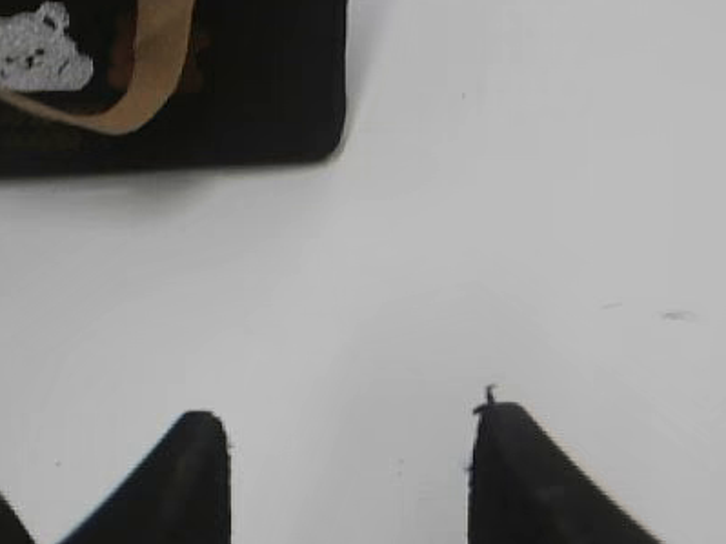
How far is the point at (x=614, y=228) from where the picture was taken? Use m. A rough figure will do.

0.40 m

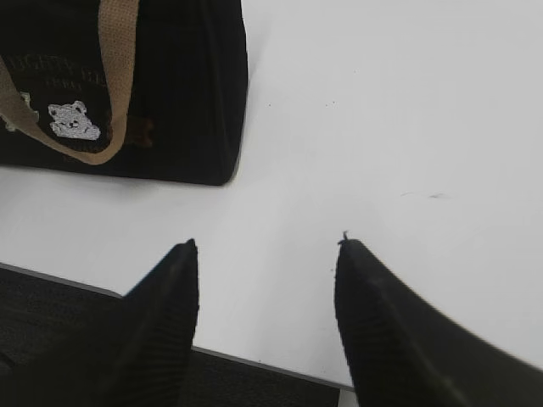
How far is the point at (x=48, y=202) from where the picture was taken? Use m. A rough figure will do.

0.37 m

